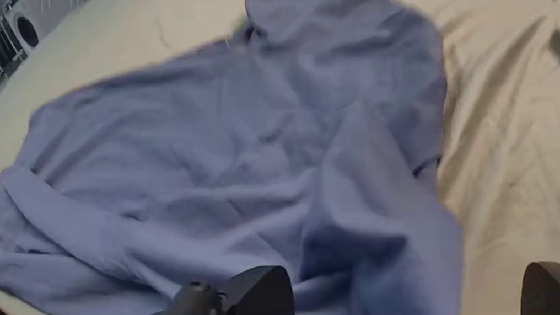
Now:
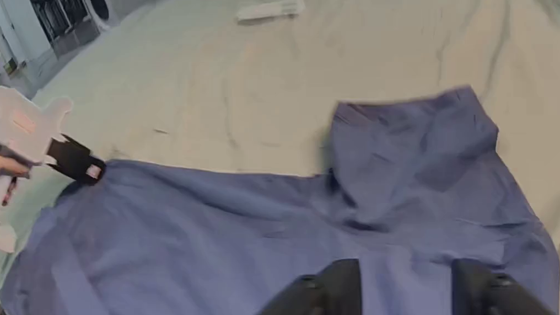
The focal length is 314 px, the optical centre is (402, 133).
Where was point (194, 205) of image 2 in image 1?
[135, 90]
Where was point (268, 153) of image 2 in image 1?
[196, 38]
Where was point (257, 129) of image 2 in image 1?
[187, 30]
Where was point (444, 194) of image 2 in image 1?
[339, 16]
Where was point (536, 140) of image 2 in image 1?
out of view
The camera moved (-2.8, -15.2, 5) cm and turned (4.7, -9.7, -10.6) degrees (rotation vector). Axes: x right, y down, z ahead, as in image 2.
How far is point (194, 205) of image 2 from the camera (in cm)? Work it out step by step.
In image 1: (135, 90)
Lens distortion: too large to triangulate
Estimated depth: about 27.6 cm
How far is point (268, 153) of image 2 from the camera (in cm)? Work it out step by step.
In image 1: (196, 38)
Lens distortion: too large to triangulate
Estimated depth: about 32.4 cm
